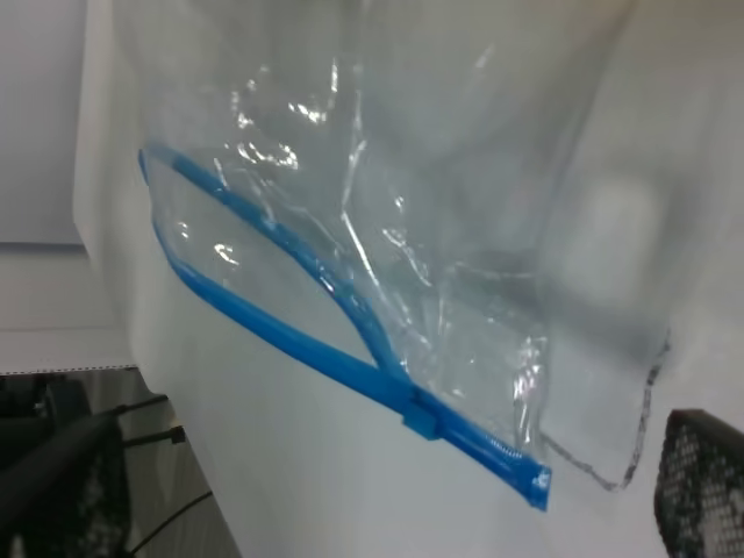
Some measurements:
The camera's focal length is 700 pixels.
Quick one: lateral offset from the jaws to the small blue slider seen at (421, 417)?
right 0.010 m
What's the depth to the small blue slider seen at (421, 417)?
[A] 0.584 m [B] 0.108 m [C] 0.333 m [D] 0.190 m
D
